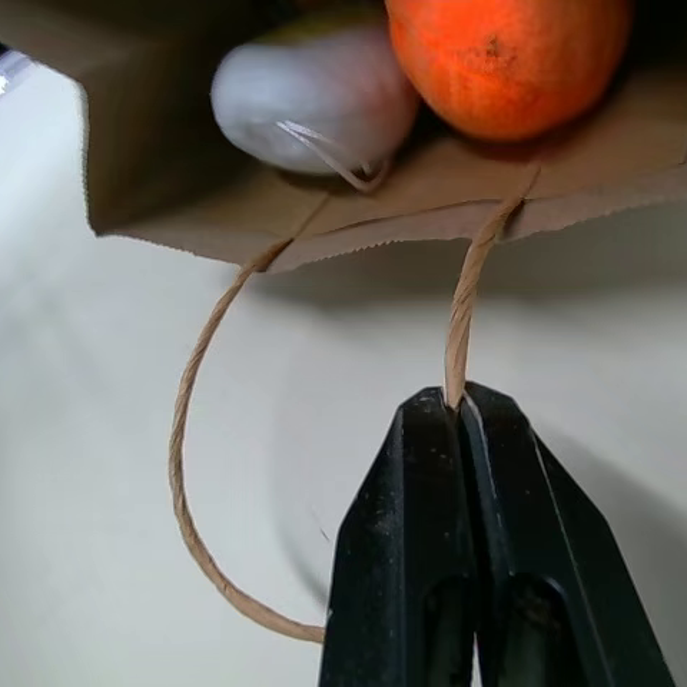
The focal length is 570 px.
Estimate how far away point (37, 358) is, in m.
0.279
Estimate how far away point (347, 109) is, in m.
0.164
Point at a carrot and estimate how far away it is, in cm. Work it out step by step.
Pixel: (507, 59)
Edge pixels: (405, 71), (614, 71)
Size in the image = 614 - 405 = 209 px
Real size ≈ 5.4 cm
Depth = focal length × real size / size in the image = 570 × 5.4 / 209 = 14.7 cm
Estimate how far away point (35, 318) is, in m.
0.299
